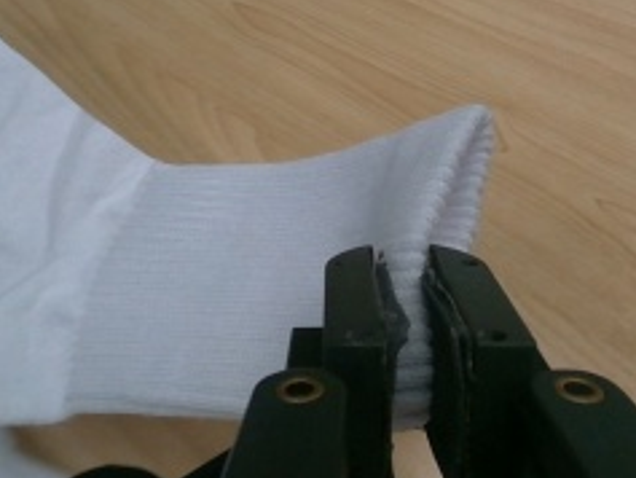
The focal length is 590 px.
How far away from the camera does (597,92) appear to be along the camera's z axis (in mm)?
233

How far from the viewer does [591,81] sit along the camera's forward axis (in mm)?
236

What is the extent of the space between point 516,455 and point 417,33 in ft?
0.745

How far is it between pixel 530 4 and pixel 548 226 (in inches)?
4.92

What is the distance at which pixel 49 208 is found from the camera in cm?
20.2

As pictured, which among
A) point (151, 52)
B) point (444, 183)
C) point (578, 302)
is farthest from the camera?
point (151, 52)

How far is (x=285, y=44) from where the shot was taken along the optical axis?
27.3 cm

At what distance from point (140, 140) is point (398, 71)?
0.113 metres

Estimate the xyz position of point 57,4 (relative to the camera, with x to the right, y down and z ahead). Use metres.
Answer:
(-0.134, -0.121, 0.314)

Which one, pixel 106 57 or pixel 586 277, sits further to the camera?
pixel 106 57

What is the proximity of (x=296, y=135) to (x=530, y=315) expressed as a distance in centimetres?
11.7

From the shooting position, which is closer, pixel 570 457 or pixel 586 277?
pixel 570 457

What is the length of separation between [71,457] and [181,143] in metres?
0.127

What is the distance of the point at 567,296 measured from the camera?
186mm

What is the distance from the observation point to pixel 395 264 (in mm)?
111

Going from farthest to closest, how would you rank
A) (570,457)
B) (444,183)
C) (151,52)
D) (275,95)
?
1. (151,52)
2. (275,95)
3. (444,183)
4. (570,457)

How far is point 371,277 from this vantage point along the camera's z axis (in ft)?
0.318

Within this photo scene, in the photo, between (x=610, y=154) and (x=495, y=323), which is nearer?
(x=495, y=323)

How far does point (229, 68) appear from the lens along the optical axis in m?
0.269

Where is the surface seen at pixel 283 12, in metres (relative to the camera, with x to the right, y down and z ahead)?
(-0.016, -0.109, 0.286)

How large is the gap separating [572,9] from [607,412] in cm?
24.7

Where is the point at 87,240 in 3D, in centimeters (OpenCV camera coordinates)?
(-7.6, 0.1, 19.6)

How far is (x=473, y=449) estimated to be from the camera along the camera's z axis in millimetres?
76
